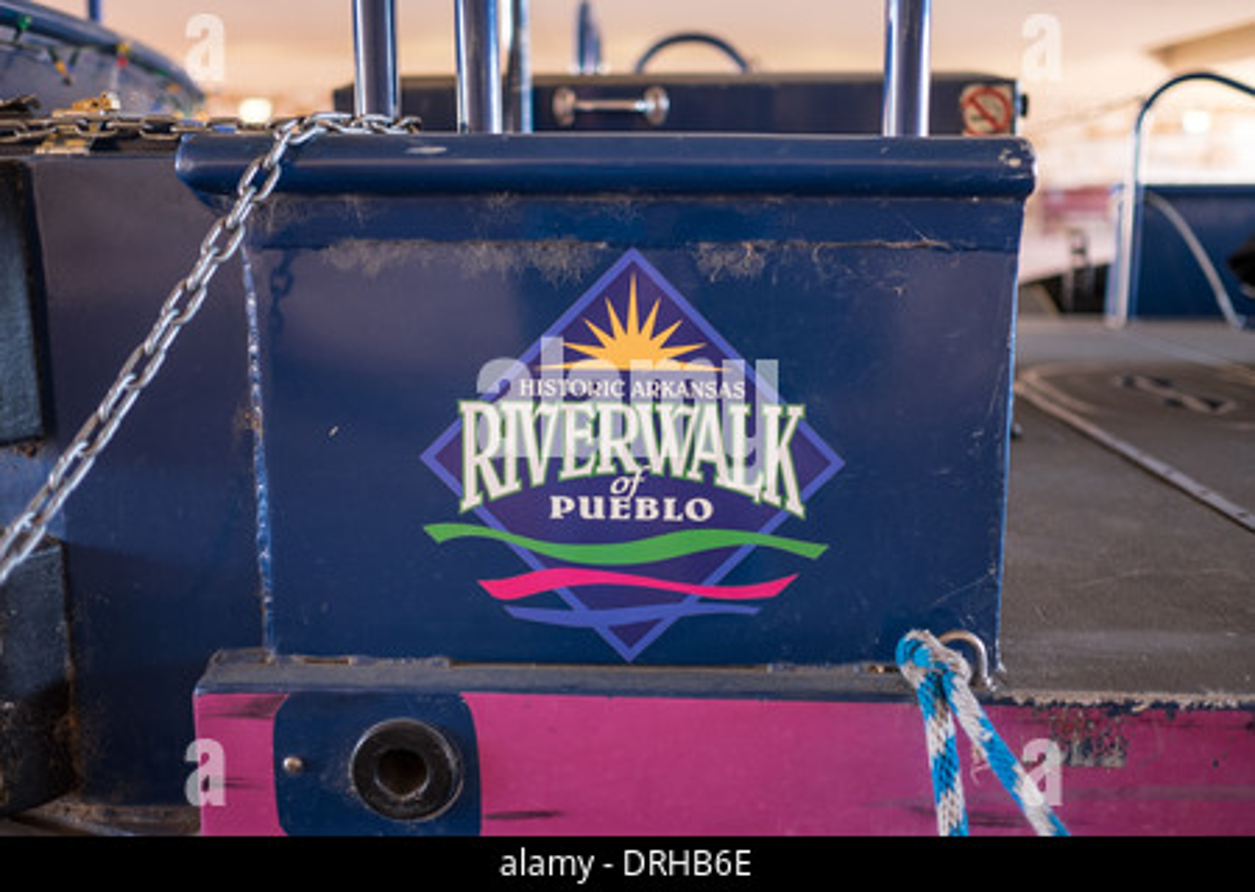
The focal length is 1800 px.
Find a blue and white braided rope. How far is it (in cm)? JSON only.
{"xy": [977, 726], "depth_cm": 103.2}
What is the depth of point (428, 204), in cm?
110.9
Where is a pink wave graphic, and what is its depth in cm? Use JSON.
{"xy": [623, 581], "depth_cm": 113.8}
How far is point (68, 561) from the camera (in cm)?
122.4
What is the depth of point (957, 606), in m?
1.14
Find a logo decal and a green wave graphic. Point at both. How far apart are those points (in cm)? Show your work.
Logo decal: at (631, 469), depth ≈ 112.5 cm
Green wave graphic: at (634, 547), depth ≈ 113.2 cm
Difference across the image ≈ 4.9 cm
Depth difference = 113.2 − 112.5 = 0.7 cm
Distance = √(difference across the image² + depth difference²) = √(4.9² + 0.7²) = 4.9 cm
